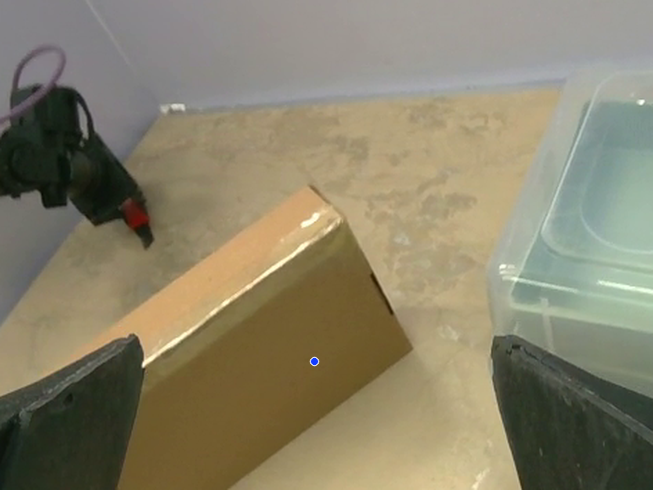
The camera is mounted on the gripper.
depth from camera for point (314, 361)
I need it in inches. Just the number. 19.3
